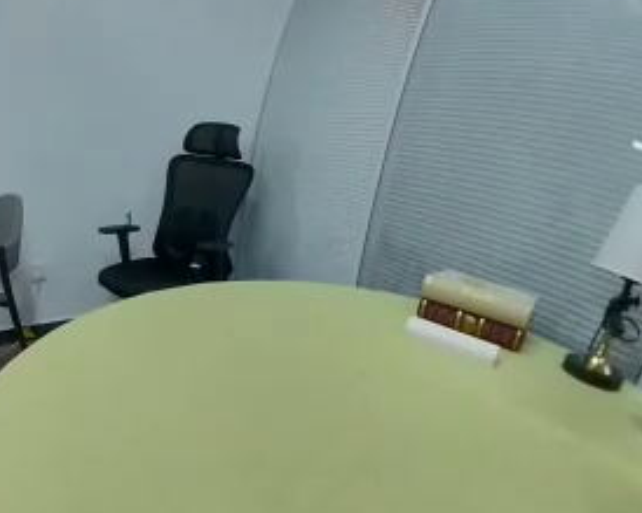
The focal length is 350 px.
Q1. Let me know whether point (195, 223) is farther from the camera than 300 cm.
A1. nope

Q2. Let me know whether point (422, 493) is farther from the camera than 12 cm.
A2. yep

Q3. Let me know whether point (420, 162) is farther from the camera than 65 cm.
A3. yep

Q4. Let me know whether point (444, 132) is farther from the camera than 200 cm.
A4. nope

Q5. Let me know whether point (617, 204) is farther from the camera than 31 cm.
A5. yep

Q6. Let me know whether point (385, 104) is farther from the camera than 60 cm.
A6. yep

